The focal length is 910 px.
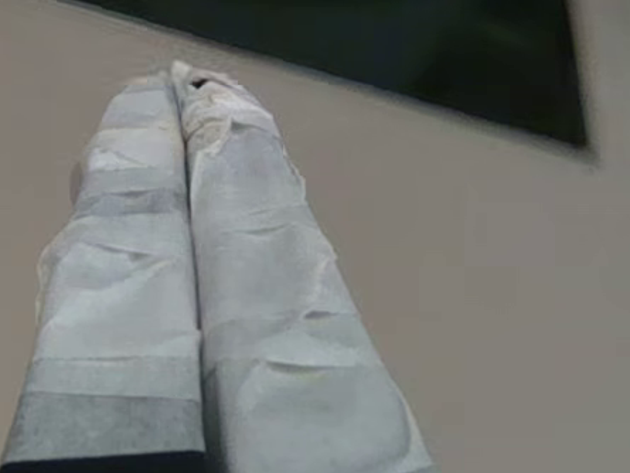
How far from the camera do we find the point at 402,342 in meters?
0.34

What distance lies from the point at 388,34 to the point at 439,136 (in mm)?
61

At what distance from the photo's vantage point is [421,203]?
0.38 m

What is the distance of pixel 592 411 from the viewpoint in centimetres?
35.1

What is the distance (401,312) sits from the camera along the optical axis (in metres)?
0.35

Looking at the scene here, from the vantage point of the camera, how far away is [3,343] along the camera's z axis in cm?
29.0

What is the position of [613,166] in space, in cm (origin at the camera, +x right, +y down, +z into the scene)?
(12.4, -3.1, 42.8)

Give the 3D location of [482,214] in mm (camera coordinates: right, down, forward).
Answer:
(64, -10, 388)

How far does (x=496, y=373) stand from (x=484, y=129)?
0.12m

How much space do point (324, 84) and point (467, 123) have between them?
64 mm

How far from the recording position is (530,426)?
33.9 cm

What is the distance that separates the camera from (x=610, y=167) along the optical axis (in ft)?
1.40

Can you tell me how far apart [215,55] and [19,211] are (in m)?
0.12

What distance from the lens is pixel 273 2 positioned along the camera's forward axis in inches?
16.73

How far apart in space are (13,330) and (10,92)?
0.11 m

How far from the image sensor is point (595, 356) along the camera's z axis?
0.37 meters

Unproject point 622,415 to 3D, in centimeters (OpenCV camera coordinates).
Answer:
(10.2, 6.1, 35.5)
